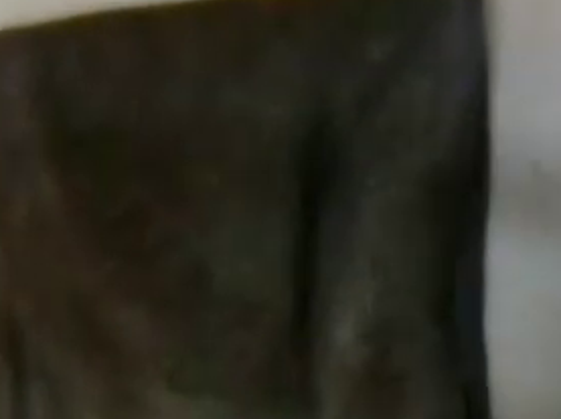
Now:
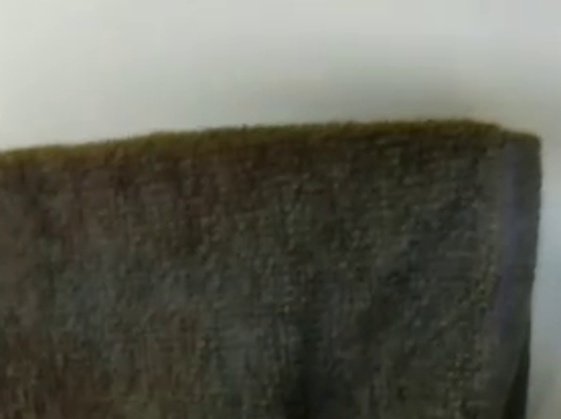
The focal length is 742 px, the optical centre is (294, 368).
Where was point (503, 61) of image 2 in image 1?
out of view
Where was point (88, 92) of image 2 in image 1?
out of view
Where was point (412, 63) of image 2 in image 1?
out of view
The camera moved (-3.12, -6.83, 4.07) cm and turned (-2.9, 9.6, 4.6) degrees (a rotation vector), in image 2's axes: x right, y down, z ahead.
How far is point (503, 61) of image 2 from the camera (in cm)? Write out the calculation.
In image 1: out of view, so can't triangulate
Estimated depth ≈ 13.1 cm
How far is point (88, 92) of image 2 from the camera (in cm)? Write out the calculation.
In image 1: out of view, so can't triangulate
Estimated depth ≈ 14.3 cm
